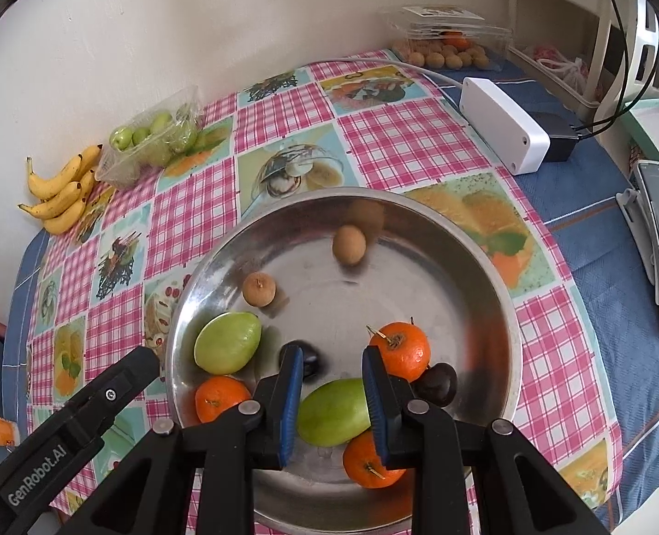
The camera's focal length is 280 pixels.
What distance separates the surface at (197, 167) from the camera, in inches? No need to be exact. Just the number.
12
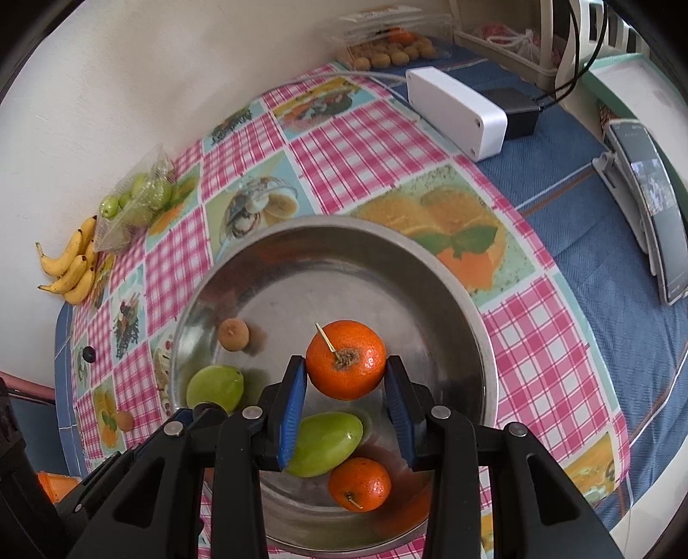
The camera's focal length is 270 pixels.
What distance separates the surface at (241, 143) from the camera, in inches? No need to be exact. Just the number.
12
